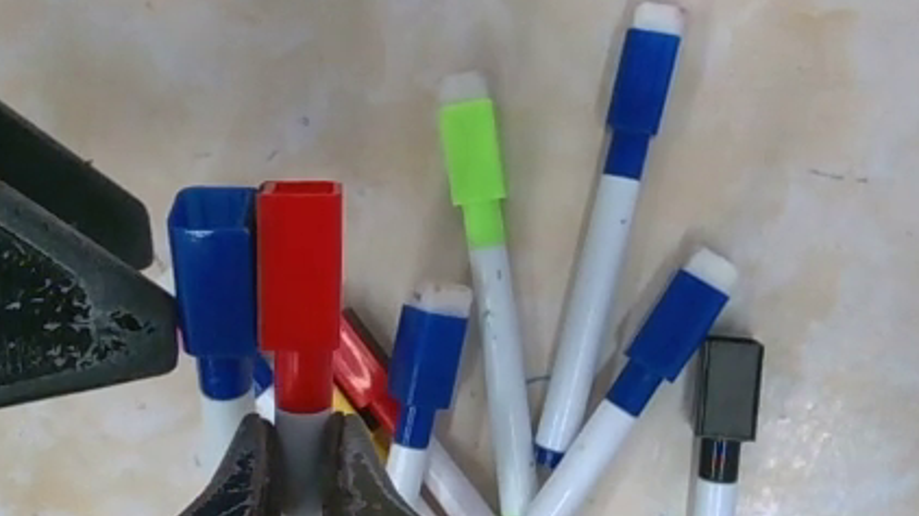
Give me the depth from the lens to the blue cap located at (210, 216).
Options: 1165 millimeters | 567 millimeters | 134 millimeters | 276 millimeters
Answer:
134 millimeters
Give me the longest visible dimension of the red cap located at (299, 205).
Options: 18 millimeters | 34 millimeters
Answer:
34 millimeters
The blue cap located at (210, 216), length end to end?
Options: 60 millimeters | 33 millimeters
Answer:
33 millimeters
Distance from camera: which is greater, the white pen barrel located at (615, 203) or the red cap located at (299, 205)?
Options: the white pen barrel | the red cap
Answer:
the white pen barrel
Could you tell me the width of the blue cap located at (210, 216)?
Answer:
11 millimeters
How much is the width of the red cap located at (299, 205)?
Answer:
11 millimeters
